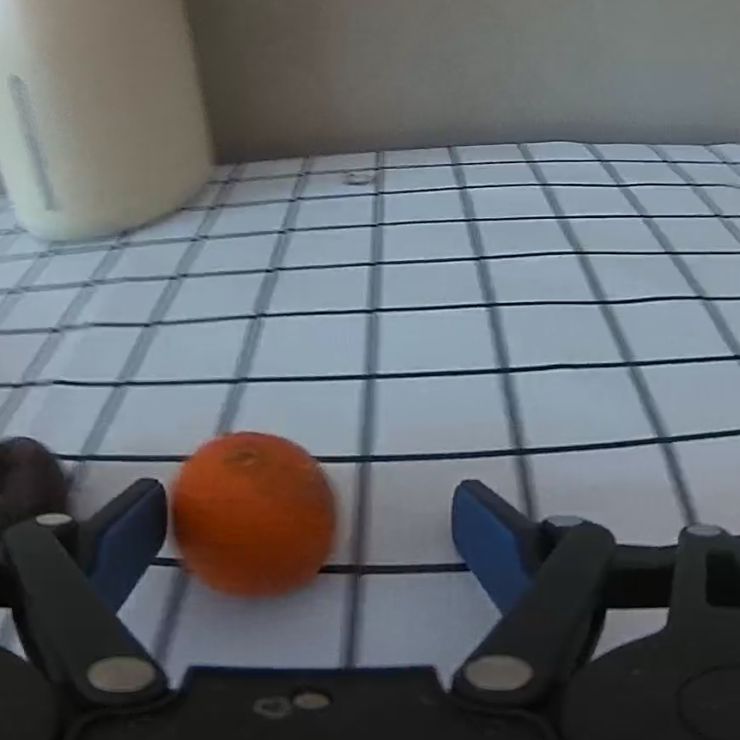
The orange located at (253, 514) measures 3 cm across.
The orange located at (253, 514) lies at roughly 12 cm from the camera.
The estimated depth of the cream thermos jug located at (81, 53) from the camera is 30 cm.
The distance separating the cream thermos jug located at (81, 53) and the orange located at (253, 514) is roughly 27 cm.
